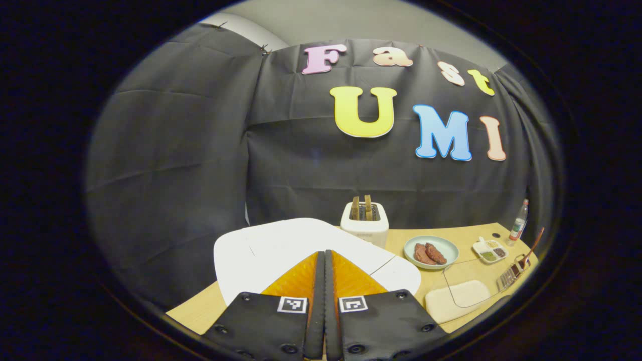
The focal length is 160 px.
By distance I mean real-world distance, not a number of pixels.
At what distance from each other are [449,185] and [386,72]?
77.5cm

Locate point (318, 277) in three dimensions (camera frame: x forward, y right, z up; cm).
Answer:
(9.9, -0.3, -8.0)

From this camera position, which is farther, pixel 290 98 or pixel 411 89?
pixel 290 98

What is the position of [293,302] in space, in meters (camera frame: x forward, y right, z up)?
(0.062, -0.015, -0.073)

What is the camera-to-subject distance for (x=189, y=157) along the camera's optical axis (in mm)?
567

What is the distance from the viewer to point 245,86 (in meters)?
0.813

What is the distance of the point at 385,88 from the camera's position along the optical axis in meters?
0.671

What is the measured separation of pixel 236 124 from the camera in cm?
82.5

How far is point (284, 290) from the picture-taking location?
8.0cm

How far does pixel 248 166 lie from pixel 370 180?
2.388 ft

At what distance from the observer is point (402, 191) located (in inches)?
27.15

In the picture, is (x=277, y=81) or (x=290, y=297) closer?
(x=290, y=297)

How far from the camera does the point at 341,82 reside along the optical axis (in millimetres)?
744

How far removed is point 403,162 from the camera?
0.681 metres

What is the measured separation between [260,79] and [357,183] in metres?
1.074

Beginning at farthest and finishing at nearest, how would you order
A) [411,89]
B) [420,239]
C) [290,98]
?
[290,98] > [411,89] > [420,239]

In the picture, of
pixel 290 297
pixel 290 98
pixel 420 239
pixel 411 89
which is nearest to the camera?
pixel 290 297

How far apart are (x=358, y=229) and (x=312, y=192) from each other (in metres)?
0.434

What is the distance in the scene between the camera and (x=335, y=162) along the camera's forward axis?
775 millimetres

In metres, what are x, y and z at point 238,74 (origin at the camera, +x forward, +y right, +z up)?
(0.725, -0.557, 0.818)

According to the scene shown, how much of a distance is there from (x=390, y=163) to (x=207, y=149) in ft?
3.028

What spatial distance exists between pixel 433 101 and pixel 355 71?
0.484 metres
